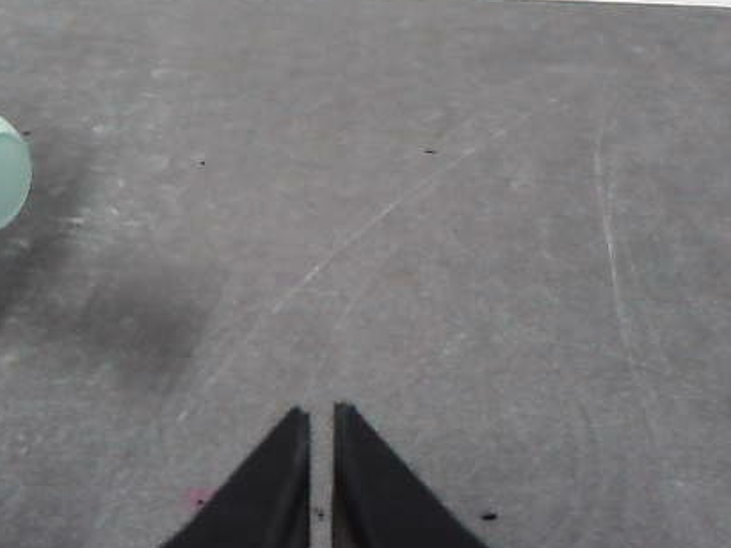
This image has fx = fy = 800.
Question: Find which of the point at 714,164 and the point at 674,472 lies farther from the camera. Return JSON.
Answer: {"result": "point at 714,164"}

Question: From where this photo was taken, how far away is the point at 710,292 (inches)? No need to be exact. Return JSON.
Answer: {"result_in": 14}

Question: Can you see whether the point at 710,27 or the point at 141,61 is farther from the camera? Return JSON.
Answer: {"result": "point at 710,27"}

Question: Depth-wise, which is further back, the point at 125,255 or the point at 484,72? Return JSON.
Answer: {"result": "point at 484,72"}

